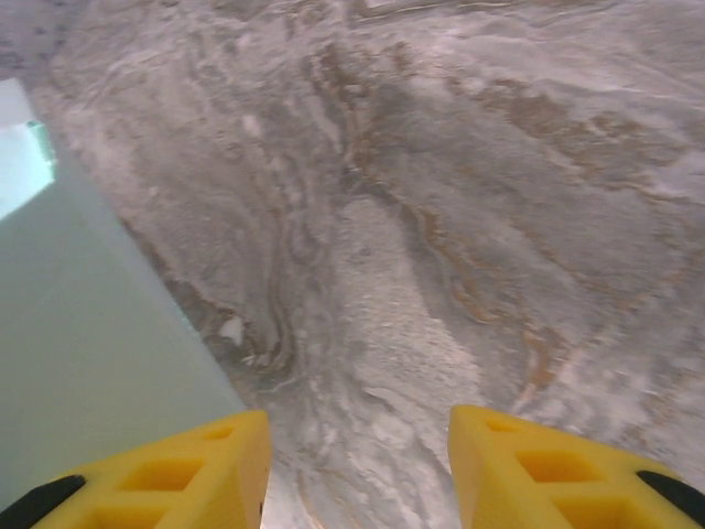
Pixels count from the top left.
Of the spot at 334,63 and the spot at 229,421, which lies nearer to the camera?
The spot at 229,421.
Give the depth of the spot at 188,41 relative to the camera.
About 0.463m.
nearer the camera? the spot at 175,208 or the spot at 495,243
The spot at 495,243.
